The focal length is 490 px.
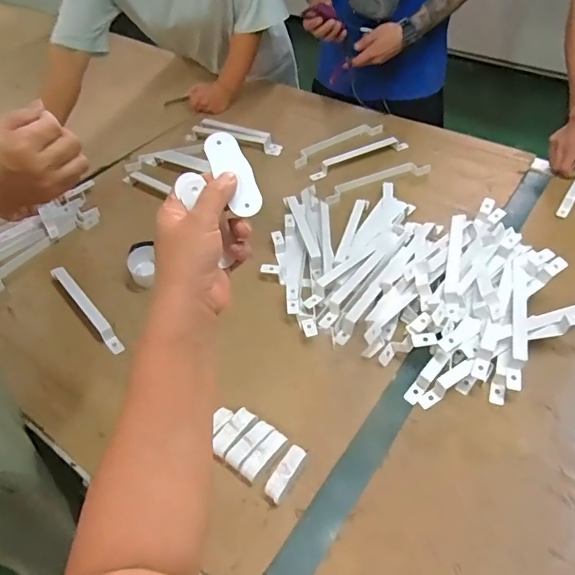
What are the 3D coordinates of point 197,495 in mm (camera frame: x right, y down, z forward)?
(-61, 142, 334)

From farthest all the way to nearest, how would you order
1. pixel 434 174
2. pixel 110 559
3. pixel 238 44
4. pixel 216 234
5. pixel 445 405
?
pixel 238 44, pixel 434 174, pixel 445 405, pixel 216 234, pixel 110 559

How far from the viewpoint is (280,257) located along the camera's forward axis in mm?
979

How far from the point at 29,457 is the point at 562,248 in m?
0.998

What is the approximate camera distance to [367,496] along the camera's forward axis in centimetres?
66.0

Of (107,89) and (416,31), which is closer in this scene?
(416,31)

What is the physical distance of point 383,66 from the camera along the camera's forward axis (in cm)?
126.8

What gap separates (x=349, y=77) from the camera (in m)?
1.261

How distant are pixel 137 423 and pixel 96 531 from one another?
7.0 centimetres

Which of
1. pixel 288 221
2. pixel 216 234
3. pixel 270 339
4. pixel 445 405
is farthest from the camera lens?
pixel 288 221

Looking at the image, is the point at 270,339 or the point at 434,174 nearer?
the point at 270,339

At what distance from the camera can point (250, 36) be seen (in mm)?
1310

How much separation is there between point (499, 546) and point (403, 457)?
15.3cm

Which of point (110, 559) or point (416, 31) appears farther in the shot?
point (416, 31)

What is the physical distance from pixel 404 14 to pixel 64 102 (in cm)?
85.1

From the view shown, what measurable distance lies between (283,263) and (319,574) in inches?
21.36

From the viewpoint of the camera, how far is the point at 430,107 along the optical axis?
1395 mm

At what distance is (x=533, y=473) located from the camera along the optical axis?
0.671 meters

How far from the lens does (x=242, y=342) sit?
837 millimetres

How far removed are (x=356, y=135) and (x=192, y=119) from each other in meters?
0.454

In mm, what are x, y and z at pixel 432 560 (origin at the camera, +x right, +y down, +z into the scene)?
(180, 338, 605)

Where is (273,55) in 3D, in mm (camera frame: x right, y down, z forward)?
(-40, -681, 1434)

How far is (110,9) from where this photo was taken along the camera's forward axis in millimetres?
1185
